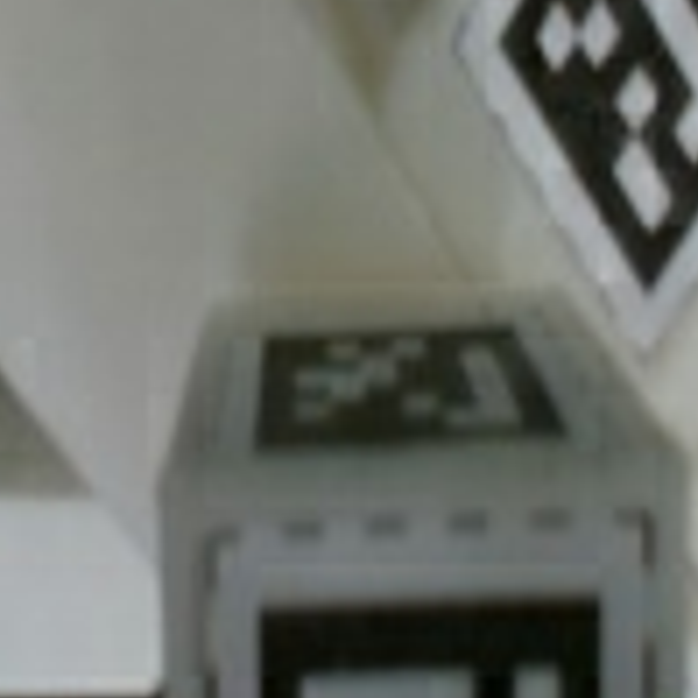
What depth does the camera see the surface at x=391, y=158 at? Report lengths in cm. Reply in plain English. About 9 cm.
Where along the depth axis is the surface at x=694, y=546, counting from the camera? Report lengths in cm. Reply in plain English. Estimated at 11 cm.
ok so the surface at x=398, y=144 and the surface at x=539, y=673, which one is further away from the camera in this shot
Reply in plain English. Farther: the surface at x=398, y=144
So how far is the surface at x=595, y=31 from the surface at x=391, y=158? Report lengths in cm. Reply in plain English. Roughly 2 cm.
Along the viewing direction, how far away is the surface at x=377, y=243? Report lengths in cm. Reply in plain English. The camera is 9 cm from the surface at x=377, y=243.
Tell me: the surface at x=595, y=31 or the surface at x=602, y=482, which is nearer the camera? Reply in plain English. The surface at x=602, y=482 is in front.
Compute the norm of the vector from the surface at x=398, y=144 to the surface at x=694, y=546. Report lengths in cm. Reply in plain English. I get 4 cm.
